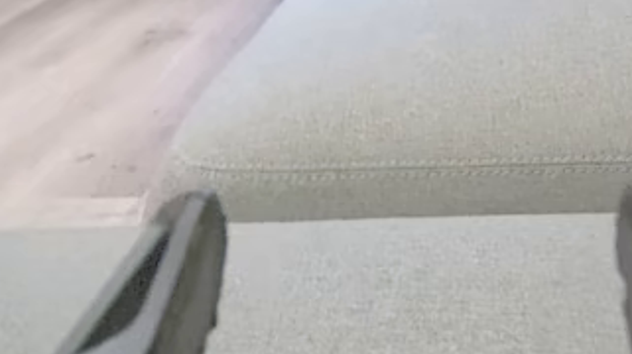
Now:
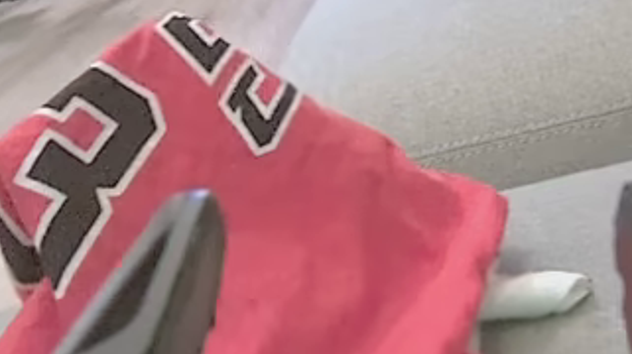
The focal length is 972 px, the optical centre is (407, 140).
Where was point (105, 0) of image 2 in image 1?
out of view
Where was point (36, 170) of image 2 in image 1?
moved
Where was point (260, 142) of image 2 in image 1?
moved
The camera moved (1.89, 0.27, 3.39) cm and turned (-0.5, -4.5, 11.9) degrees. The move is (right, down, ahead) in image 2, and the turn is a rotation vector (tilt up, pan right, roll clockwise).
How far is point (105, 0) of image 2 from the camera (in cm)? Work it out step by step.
Match in image 1: out of view, so can't triangulate
Depth ≈ 326.5 cm
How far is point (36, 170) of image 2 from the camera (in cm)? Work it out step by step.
Match in image 1: it moved, so can't triangulate
Depth ≈ 27.9 cm
